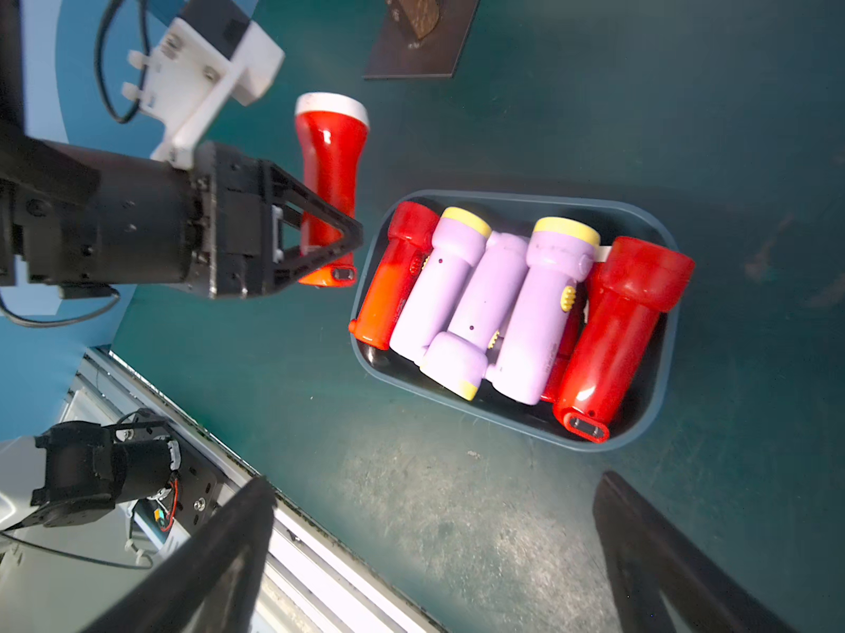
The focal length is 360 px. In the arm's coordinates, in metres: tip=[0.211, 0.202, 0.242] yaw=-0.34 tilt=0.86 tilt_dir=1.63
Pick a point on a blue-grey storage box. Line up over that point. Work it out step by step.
Blue-grey storage box: at (664, 334)
Where the gripper would land: (537, 449)
Offset right in the picture ≈ 0.093 m
Offset up in the picture ≈ 0.071 m
Picture right, in the arm's axes = (cos(yaw), sin(yaw)) = (cos(-0.34), sin(-0.34)) = (0.943, -0.333)
Picture up, in the arm's axes = (-sin(yaw), cos(yaw)) = (0.333, 0.943)
Move = offset right × picture right + offset up × picture up = 0.093 × (0.943, -0.333) + 0.071 × (0.333, 0.943) = (0.111, 0.036) m
Goal = tip + move = (0.211, 0.202) + (0.111, 0.036) = (0.322, 0.238) m
Distance to move = √(0.111² + 0.036²) = 0.117 m
Already lined up (within 0.02 m)? 0.117 ≥ 0.02, so no
